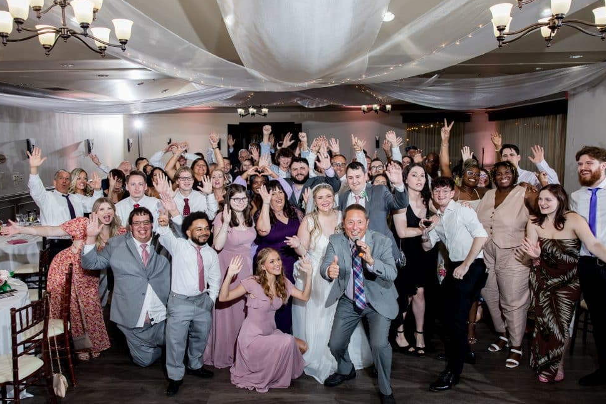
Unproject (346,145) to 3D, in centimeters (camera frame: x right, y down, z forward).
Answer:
(126, -166, 1366)

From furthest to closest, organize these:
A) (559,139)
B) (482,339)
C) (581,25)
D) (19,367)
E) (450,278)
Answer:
(559,139)
(581,25)
(482,339)
(450,278)
(19,367)

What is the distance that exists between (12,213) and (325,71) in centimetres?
763

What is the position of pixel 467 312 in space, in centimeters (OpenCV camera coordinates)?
(121, 81, 346)

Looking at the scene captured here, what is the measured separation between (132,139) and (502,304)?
39.4 feet

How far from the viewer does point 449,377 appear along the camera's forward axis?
136 inches

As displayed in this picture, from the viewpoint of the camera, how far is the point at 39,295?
13.7 ft

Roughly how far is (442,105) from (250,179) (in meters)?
2.81

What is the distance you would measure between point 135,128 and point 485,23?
11.9 meters

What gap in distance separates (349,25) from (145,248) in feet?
7.61

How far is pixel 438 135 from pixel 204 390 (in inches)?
451

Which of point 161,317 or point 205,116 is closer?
point 161,317

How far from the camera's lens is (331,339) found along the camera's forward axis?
132 inches

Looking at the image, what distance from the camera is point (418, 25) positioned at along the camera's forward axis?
3386mm

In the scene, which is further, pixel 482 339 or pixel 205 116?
pixel 205 116

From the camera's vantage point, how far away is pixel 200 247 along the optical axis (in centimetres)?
354

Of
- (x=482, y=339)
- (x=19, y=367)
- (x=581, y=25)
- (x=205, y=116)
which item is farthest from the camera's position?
(x=205, y=116)

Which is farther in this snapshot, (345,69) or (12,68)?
(12,68)

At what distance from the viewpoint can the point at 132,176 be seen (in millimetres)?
4545

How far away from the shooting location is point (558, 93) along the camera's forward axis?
920 centimetres

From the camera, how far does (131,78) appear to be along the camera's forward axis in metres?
7.61

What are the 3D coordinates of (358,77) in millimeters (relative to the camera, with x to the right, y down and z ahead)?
(529, -1176, 4459)

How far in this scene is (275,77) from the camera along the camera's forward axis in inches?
148
